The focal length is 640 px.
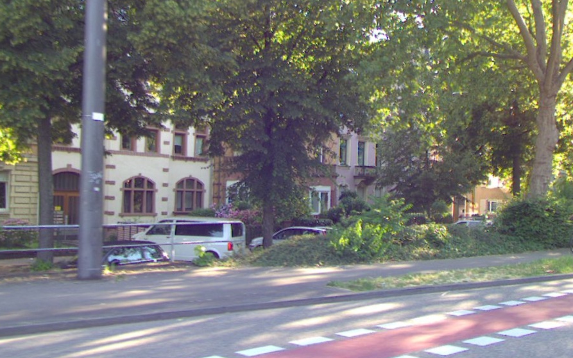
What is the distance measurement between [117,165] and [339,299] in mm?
28353

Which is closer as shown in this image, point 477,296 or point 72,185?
point 477,296

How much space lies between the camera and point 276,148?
81.8 ft

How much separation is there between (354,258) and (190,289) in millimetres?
5597

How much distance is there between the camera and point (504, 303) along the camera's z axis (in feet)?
32.2

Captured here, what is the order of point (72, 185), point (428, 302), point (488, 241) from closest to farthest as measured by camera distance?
point (428, 302) → point (488, 241) → point (72, 185)

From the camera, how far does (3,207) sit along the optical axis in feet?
106

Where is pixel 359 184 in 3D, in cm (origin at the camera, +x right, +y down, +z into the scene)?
(586, 46, 5275)

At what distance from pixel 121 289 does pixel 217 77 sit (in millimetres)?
15135

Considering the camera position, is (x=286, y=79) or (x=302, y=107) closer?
(x=286, y=79)

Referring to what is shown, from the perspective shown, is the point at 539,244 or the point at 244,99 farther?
the point at 244,99

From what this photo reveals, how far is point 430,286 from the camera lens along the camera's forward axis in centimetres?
1124

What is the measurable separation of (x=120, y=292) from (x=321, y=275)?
397cm

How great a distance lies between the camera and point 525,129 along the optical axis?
43451 millimetres

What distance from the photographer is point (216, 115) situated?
79.3 ft

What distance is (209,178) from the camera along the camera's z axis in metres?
41.5

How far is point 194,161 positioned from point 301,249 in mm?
27146

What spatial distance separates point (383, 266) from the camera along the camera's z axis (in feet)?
45.1

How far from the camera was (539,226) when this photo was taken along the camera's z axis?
19.6m

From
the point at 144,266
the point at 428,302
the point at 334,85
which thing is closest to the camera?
the point at 428,302

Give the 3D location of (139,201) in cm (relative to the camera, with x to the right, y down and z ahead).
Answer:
(-920, 131, 3916)

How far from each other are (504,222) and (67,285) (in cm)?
1389

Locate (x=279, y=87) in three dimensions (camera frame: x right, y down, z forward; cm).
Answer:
(-32, -372, 2714)
